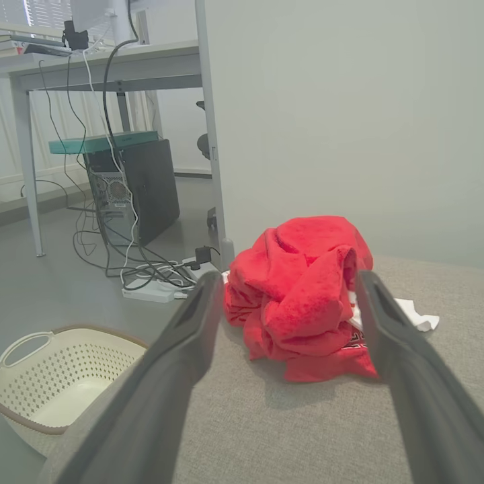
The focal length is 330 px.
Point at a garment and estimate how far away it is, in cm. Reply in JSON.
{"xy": [298, 296], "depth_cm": 24.9}
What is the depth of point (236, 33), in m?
0.759
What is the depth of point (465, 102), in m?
0.653
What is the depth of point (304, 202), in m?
0.854
